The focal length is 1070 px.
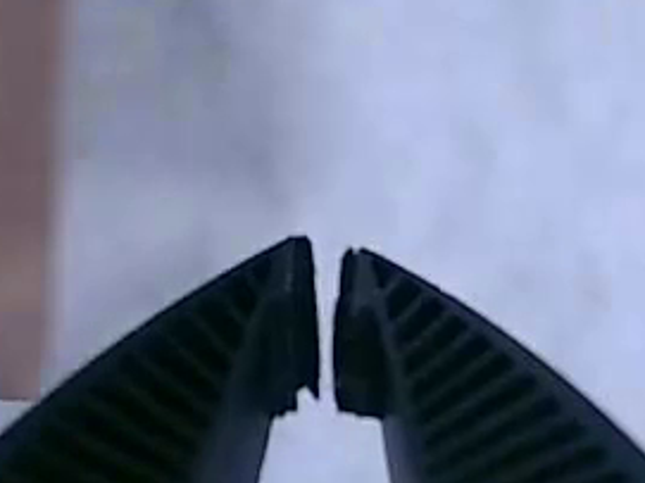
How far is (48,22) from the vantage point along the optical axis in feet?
0.400

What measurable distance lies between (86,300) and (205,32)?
39 millimetres

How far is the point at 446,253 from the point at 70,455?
6.1 cm

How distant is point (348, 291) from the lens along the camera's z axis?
12.1cm

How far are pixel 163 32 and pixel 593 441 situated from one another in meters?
0.070

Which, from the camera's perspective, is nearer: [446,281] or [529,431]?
[529,431]

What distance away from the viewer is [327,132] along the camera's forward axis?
13.6cm

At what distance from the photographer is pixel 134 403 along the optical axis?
104 mm

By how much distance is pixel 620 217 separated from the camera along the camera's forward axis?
0.463ft

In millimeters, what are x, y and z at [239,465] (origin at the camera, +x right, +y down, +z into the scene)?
(-8, 22, 112)

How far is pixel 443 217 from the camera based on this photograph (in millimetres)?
141

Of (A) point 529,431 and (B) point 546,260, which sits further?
(B) point 546,260

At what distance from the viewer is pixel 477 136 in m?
0.137

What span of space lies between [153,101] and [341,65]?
2.4 cm

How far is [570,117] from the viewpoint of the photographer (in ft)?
0.447

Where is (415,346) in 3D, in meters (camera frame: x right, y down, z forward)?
(0.010, 0.011, 0.112)

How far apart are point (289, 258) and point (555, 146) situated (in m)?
0.040

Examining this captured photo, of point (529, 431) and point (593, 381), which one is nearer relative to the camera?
point (529, 431)

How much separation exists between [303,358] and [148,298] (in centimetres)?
2.9

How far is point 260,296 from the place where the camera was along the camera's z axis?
118 millimetres

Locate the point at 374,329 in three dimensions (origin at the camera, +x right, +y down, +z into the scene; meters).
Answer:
(0.006, 0.009, 0.116)
